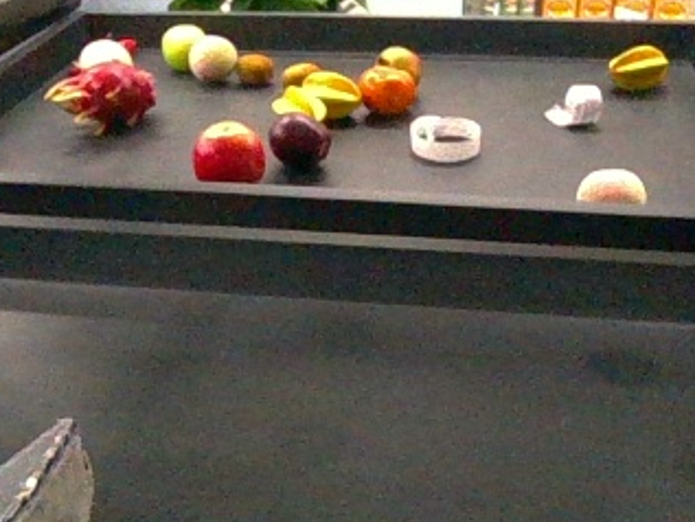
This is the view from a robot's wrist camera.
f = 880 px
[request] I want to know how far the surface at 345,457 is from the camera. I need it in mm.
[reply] 705
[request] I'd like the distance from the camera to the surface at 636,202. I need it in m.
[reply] 0.994
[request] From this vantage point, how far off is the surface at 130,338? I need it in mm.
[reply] 843
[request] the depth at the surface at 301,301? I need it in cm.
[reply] 88.8
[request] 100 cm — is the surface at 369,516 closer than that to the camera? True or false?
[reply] True.
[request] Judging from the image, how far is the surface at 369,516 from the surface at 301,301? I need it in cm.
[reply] 28.6
